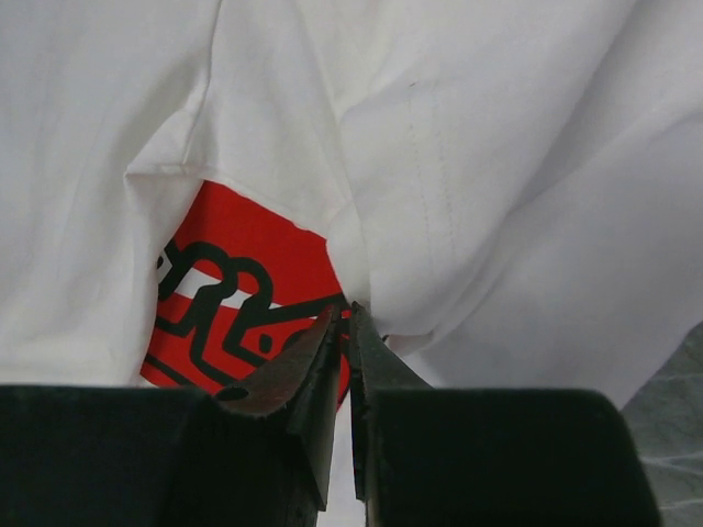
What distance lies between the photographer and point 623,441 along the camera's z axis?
31mm

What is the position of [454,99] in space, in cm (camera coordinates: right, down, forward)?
(2.6, -4.5, 11.9)

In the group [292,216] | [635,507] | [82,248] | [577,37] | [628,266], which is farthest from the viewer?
[82,248]

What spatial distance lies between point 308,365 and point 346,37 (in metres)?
0.099

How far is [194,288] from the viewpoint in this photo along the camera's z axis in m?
0.191

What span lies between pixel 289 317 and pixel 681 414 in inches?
5.79

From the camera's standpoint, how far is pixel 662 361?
0.139 metres

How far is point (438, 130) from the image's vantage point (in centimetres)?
12.3

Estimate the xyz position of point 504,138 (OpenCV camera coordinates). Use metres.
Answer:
(0.040, -0.034, 0.119)

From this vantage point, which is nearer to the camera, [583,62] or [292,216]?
[583,62]

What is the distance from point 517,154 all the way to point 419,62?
0.039 metres

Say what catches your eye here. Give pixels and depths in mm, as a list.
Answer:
- white cloth [494,165]: 122 mm

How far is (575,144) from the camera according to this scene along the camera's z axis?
126 mm

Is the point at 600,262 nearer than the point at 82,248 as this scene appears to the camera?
Yes

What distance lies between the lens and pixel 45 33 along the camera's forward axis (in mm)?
169

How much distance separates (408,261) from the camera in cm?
13.6

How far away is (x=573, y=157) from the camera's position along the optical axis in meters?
0.128

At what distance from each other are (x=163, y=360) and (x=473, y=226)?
16.7cm
